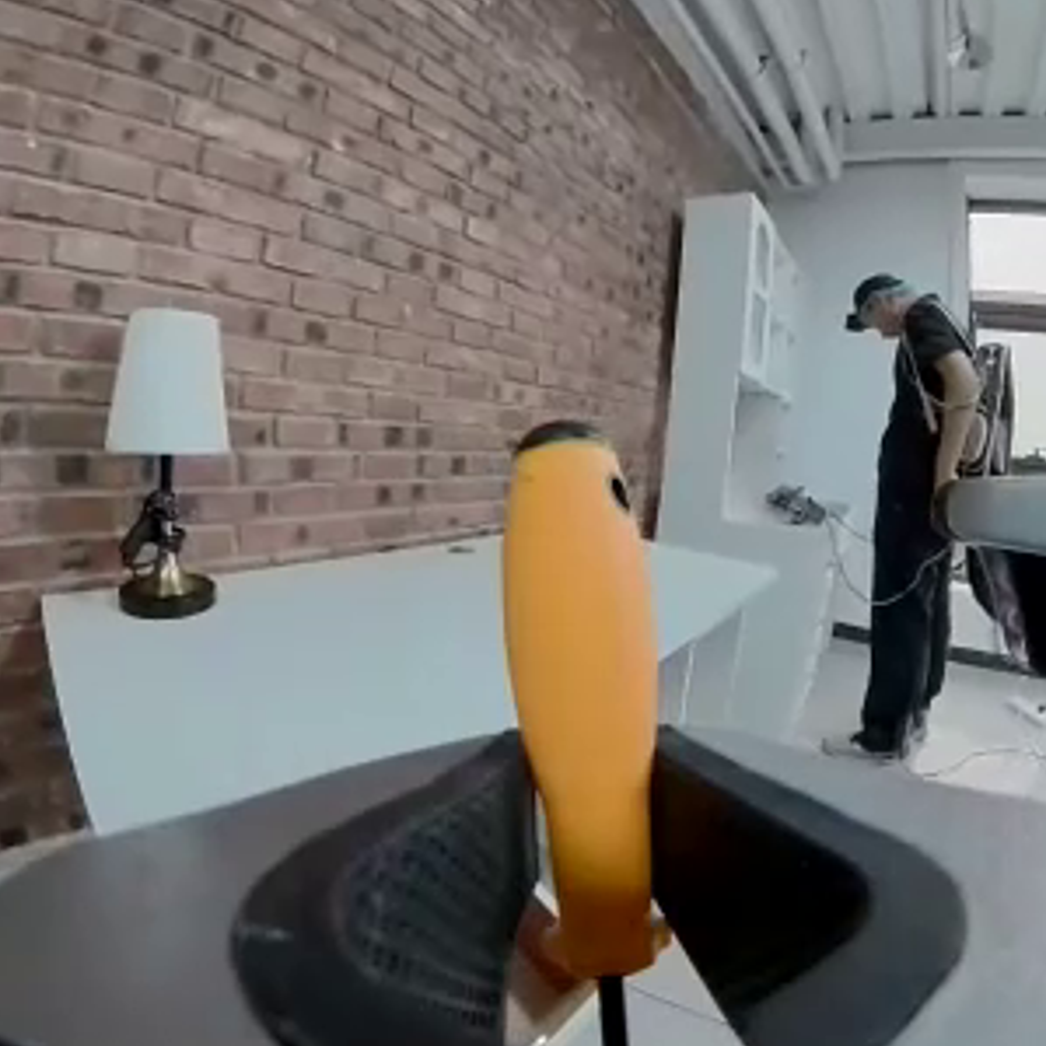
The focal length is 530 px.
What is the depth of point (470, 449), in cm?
122.1
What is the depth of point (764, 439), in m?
2.42
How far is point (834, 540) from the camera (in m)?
1.66
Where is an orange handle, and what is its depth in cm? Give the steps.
Position in the image: (575, 673)
Edge pixels: (518, 717), (660, 696)
Size in pixels = √((660 - 518)² + (717 - 696)²) = 144 px
Actual size ≈ 2.6 cm
Depth = focal length × actual size / size in pixels = 530 × 2.6 / 144 = 9.6 cm
